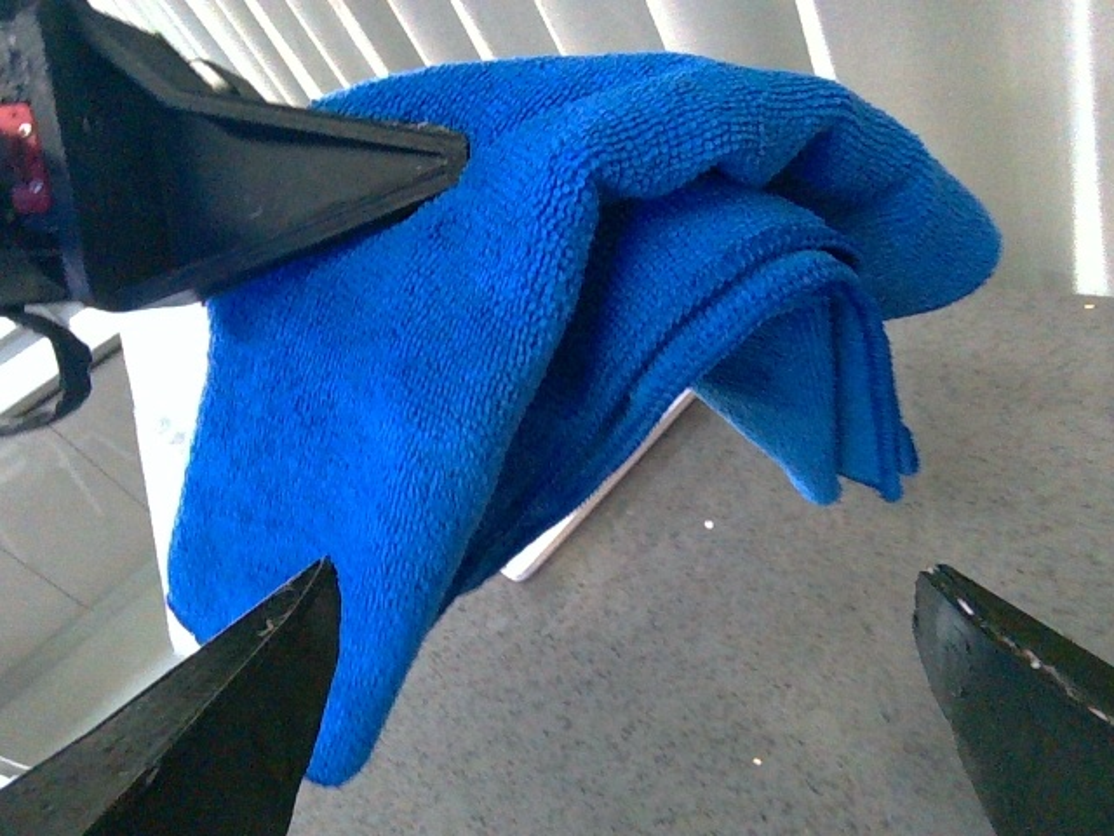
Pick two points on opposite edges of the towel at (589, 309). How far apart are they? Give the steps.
Actual size ≈ 21.9 cm
Endpoints: (176, 522), (918, 141)
Size in pixels = sqrt((918 - 176)^2 + (522 - 141)^2) = 834 px
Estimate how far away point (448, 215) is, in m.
0.143
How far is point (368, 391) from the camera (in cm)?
15.6
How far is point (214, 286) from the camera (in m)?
0.158
